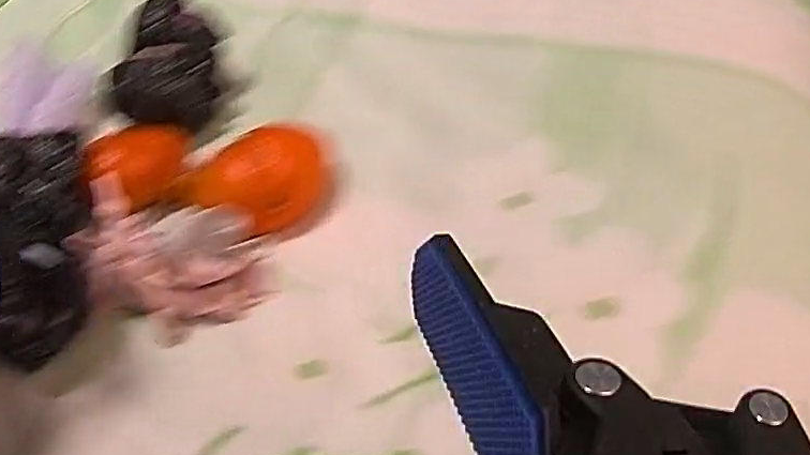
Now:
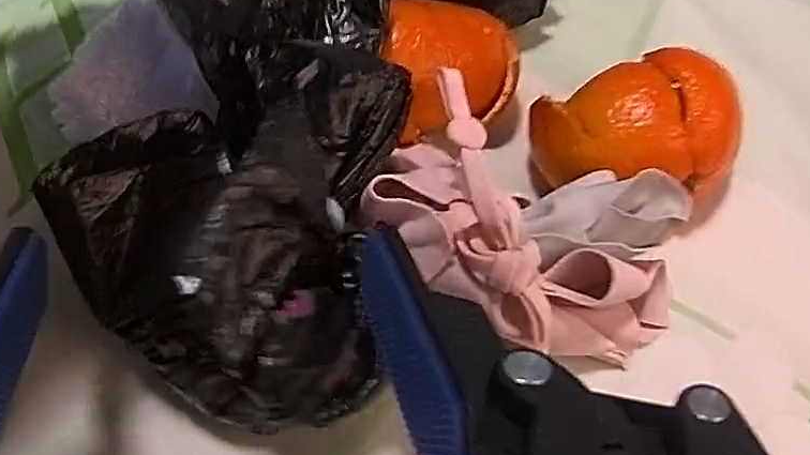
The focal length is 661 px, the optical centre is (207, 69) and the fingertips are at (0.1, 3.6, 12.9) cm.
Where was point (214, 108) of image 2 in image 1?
out of view
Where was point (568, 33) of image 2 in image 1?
[244, 121]
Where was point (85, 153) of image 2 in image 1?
out of view
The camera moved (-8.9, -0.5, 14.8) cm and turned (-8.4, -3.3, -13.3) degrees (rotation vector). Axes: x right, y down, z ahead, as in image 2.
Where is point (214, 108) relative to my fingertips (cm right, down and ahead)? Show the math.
Match in image 1: out of view, so can't triangulate
Estimated depth ≈ 14.8 cm
Right of the camera = (x − centre x) × depth ÷ focal length = (214 − 207) × 14.8 ÷ 661 = 0.2 cm
Down from the camera = (y − centre y) × depth ÷ focal length = (108 − 69) × 14.8 ÷ 661 = 0.9 cm
Offset = (right, down, depth) − fingertips = (0.2, 0.9, 14.8) − (0.1, 3.6, 12.9) = (0.1, -2.7, 1.9) cm
Between the fingers? no
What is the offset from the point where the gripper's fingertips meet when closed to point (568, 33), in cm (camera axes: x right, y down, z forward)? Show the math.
Match in image 1: (244, 121)
Lens distortion: too large to triangulate
Estimated depth ≈ 20.9 cm
Right of the camera ≈ 12.8 cm
Down from the camera ≈ -1.3 cm
Offset = (right, down, depth) − fingertips = (12.8, -1.3, 20.9) − (0.1, 3.6, 12.9) = (12.7, -4.9, 8.0) cm
Between the fingers? no
